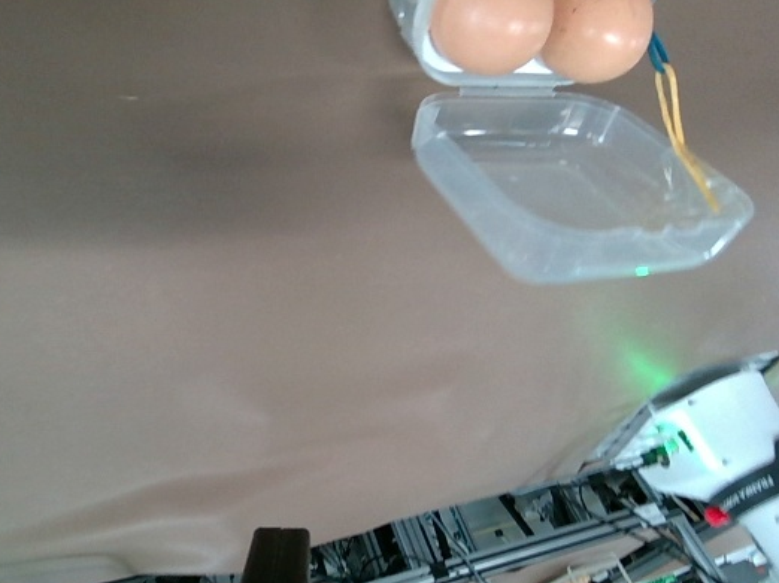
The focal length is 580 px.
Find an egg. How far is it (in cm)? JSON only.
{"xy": [488, 23], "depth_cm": 19.9}
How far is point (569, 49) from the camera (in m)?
0.220
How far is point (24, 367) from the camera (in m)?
0.335
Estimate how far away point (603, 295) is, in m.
0.470
